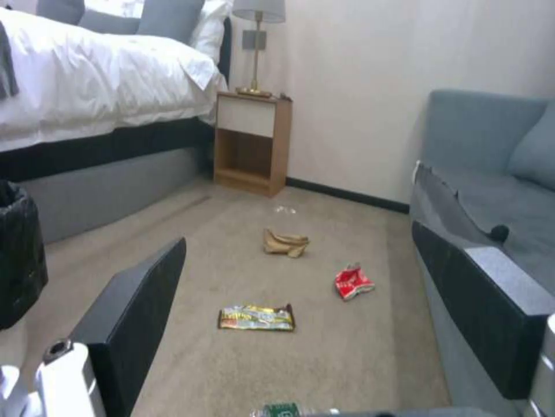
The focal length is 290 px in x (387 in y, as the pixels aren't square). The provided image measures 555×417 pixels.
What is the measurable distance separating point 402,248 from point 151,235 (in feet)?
3.681

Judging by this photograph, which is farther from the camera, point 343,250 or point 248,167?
point 248,167

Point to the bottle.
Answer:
(283,410)

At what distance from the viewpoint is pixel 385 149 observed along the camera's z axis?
1796 millimetres

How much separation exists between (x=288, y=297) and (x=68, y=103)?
0.849 meters

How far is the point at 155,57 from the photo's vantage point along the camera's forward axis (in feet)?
4.266

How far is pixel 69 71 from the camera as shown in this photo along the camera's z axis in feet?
2.971

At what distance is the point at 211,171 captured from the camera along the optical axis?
6.892ft

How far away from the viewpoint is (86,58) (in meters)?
0.966

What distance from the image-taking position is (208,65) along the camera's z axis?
1478 millimetres

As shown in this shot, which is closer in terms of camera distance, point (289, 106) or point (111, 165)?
point (111, 165)

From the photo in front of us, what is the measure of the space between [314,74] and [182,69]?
33.10 inches

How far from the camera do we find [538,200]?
0.880 metres

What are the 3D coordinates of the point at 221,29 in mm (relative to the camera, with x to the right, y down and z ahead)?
(-377, -881, 1896)

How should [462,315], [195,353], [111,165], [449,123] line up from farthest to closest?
1. [449,123]
2. [111,165]
3. [195,353]
4. [462,315]

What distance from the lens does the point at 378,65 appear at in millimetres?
1729

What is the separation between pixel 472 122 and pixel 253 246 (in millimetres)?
1231

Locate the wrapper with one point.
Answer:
(256, 318)

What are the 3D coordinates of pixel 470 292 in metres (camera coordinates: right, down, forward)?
(0.065, 0.022, 0.096)
